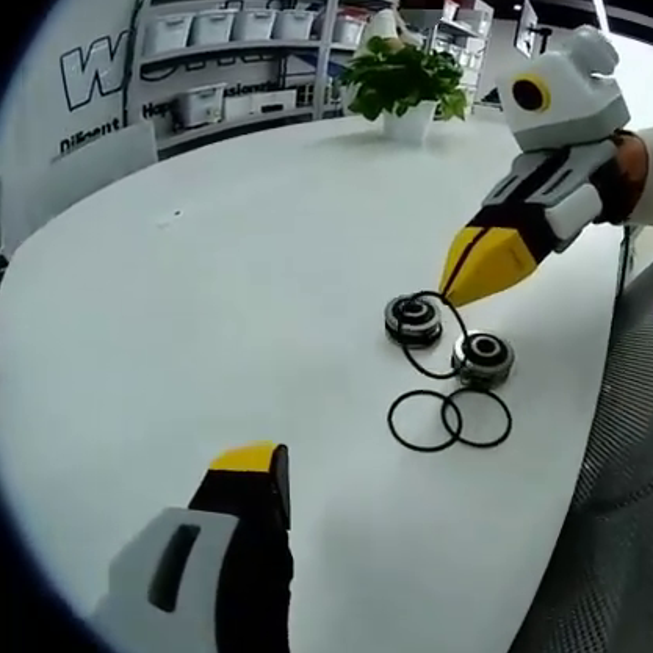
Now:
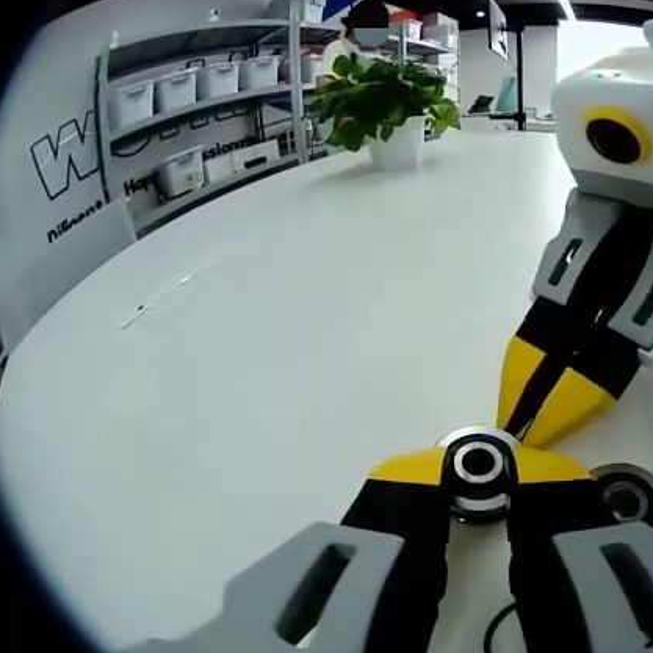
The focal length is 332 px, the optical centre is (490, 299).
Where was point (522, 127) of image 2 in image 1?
hidden
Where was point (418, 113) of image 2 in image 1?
[432, 98]
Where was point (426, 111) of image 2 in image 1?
[439, 98]
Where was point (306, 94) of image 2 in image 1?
[332, 53]
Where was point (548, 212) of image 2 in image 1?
hidden
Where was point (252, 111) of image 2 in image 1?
[278, 59]
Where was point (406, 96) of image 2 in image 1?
[424, 82]
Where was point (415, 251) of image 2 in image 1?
[405, 207]
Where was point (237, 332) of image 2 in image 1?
[266, 236]
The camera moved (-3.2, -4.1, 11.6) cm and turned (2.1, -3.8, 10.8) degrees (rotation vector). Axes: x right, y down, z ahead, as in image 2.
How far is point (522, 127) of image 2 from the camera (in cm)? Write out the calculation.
Same point in image 1: hidden, so can't triangulate
Depth ≈ 196.0 cm
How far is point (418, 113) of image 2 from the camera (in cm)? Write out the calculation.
Same point in image 1: (432, 98)
Lens distortion: too large to triangulate
Depth ≈ 67.8 cm
